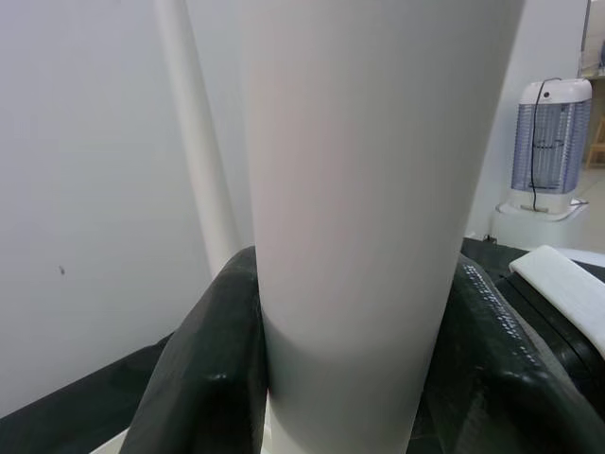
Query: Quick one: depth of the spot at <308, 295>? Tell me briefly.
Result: Estimated at 5.7 centimeters.
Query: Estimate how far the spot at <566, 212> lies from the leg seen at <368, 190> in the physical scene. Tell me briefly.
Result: About 100.3 centimeters, straight-line.
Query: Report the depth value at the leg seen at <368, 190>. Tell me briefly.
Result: It's about 5.2 centimeters away.
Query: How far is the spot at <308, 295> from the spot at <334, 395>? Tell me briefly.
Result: 2.0 centimeters or so.
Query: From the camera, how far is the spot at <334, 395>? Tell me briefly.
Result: Maybe 6.4 centimeters.
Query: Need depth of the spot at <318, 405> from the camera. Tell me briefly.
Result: The depth is 6.6 centimeters.
